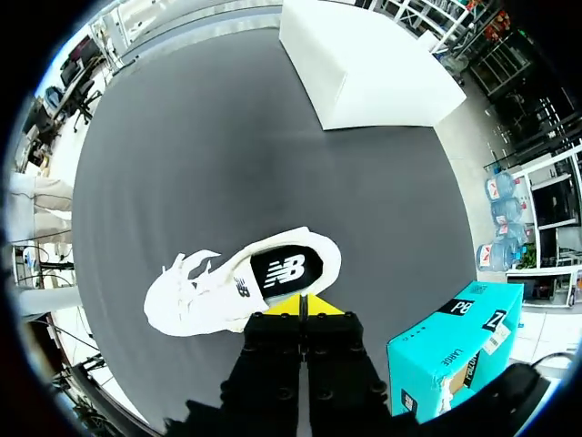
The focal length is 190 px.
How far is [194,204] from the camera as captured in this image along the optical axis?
261mm

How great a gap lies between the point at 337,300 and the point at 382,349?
0.140 metres

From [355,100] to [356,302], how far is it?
0.306 meters

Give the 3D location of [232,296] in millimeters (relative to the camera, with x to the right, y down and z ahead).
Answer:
(-71, 70, 168)

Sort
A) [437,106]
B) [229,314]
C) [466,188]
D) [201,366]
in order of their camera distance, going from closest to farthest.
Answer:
1. [229,314]
2. [201,366]
3. [437,106]
4. [466,188]

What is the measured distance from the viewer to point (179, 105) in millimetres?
280

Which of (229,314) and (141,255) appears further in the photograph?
(141,255)

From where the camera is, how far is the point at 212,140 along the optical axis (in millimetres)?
278

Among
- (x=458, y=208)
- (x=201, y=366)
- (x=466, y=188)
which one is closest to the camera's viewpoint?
(x=201, y=366)

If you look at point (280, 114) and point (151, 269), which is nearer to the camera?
point (151, 269)

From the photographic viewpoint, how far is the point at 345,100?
8.96 inches

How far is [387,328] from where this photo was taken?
27.5 cm

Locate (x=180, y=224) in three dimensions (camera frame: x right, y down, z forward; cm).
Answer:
(-19.4, 0.0, 25.3)

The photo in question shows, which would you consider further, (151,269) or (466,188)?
(466,188)

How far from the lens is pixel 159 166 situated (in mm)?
259

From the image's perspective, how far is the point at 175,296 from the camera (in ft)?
0.587

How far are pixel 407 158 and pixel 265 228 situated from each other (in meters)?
0.300

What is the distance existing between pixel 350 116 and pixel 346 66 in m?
0.109

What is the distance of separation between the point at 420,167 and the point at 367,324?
1.042 feet

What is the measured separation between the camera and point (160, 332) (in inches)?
8.62

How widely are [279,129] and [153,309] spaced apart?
341 millimetres

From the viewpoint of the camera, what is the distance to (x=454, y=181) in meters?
0.344

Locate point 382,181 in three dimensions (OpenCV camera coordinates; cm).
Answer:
(13.5, -7.4, 30.9)
